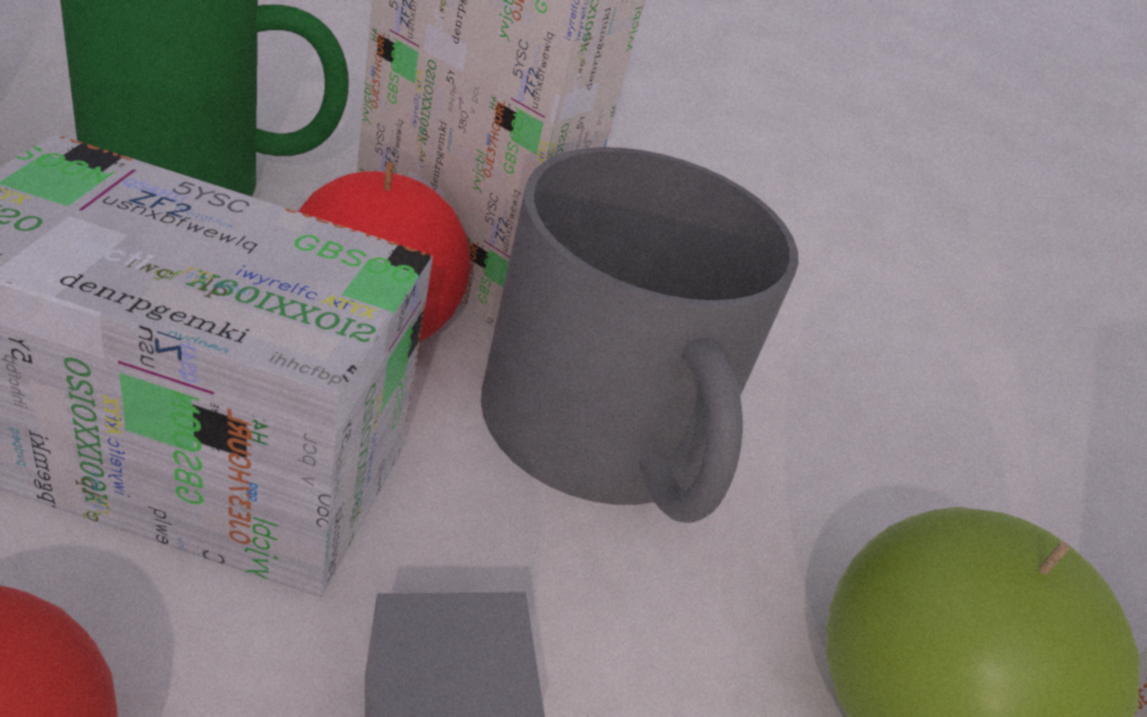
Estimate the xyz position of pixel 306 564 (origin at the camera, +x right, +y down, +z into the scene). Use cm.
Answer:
(-7.4, 5.7, 26.5)

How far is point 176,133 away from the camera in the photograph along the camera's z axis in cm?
36.7

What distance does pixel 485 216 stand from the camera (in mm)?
362

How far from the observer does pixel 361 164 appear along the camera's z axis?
1.287 feet

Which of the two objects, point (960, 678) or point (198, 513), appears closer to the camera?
point (960, 678)

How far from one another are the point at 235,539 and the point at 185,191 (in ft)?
0.33

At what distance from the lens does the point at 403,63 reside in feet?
1.16

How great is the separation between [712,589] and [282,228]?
0.17 metres

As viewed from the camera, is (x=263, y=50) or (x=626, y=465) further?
(x=263, y=50)

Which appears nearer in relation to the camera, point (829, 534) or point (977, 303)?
point (829, 534)

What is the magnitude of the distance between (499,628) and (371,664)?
3.4cm

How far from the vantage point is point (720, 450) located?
0.27 meters

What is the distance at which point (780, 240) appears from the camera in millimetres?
318

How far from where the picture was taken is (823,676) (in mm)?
292

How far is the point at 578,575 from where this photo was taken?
0.985 ft

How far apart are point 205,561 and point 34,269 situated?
0.309 feet

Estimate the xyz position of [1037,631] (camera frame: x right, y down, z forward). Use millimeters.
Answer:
(112, 66, 229)
